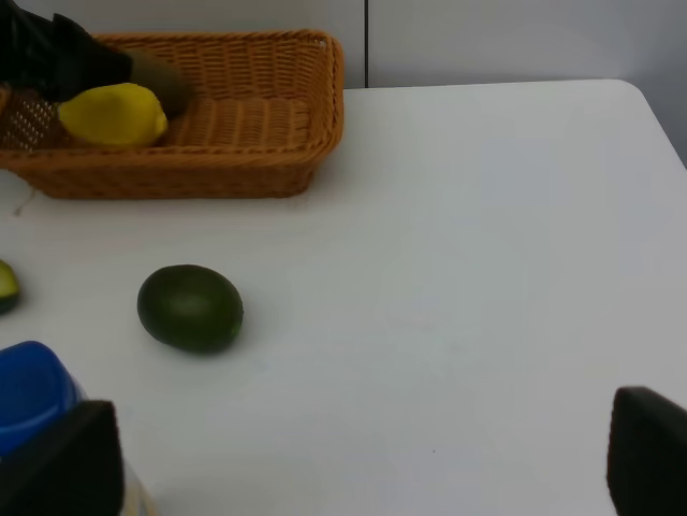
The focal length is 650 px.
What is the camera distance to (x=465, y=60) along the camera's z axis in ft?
2.260

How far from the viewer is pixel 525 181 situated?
57.9 cm

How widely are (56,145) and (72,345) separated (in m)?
0.229

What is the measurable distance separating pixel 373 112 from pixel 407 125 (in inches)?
1.58

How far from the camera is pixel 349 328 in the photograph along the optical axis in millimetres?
473

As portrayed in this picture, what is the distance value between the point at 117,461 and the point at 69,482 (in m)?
0.019

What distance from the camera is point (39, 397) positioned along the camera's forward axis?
0.247 meters

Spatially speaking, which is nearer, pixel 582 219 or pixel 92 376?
pixel 92 376

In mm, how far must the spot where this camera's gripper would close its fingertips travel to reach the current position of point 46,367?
181

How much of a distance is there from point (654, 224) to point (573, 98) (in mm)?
184

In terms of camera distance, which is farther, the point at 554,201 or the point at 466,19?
the point at 466,19

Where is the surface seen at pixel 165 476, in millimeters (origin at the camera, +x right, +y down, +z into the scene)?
(-109, 131, 399)

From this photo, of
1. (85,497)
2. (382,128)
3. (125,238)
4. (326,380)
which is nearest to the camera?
(85,497)

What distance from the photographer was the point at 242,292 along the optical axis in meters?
0.497

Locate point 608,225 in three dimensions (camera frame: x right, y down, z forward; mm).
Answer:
(215, -28, 540)

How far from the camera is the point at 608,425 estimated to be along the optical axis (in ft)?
1.373

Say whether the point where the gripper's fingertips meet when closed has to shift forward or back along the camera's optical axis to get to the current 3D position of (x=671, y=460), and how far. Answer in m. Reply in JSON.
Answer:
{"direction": "back", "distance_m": 0.022}

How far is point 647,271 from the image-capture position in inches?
19.90

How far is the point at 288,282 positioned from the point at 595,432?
23.8 cm

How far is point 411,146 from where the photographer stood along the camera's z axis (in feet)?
2.020

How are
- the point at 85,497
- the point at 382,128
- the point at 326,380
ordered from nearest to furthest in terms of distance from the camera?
the point at 85,497 < the point at 326,380 < the point at 382,128

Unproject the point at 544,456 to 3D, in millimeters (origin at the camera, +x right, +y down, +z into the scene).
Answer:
(122, 121, 405)

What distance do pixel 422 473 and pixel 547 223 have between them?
0.247 meters

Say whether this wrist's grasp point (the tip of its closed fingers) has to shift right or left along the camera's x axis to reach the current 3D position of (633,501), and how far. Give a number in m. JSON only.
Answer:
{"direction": "right", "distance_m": 0.045}

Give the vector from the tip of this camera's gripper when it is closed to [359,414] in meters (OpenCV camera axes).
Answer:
(0.006, 0.071, 0.305)

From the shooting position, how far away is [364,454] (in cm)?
40.7

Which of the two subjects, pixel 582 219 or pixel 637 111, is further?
pixel 637 111
